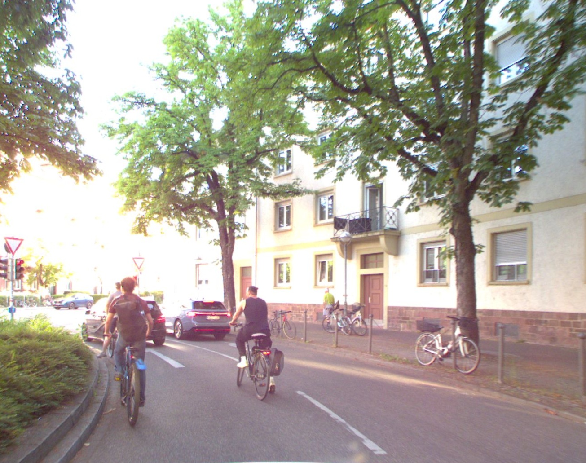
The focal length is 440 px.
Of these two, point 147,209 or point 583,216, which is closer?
point 583,216

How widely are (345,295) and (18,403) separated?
44.2 ft

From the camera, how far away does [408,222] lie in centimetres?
1776

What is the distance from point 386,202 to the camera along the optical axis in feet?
62.0

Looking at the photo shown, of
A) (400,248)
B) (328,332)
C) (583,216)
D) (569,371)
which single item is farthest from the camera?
(400,248)

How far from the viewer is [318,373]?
335 inches

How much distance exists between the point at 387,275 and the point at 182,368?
37.3ft

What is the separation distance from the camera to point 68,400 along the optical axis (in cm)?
495

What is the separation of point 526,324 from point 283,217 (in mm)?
14145

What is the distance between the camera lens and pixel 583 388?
6190 mm

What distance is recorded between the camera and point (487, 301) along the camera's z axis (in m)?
14.4

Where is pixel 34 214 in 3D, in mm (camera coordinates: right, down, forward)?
(-31692, -2078, 51513)

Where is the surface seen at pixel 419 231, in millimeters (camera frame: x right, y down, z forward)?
(4712, 64, 17273)

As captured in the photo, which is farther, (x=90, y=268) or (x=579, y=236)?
(x=90, y=268)

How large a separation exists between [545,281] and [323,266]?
11.0 m

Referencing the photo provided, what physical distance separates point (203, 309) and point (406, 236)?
8478 mm

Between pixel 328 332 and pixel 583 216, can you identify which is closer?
pixel 583 216

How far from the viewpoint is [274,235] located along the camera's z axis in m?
24.3

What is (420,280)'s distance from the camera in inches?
669

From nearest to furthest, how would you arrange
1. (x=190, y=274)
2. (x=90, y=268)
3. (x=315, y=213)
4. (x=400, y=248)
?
(x=400, y=248) < (x=315, y=213) < (x=190, y=274) < (x=90, y=268)

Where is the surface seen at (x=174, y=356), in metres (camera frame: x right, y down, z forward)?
(-3.07, 3.14, 10.58)

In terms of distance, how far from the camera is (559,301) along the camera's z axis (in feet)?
40.6

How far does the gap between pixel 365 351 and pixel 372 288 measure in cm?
789
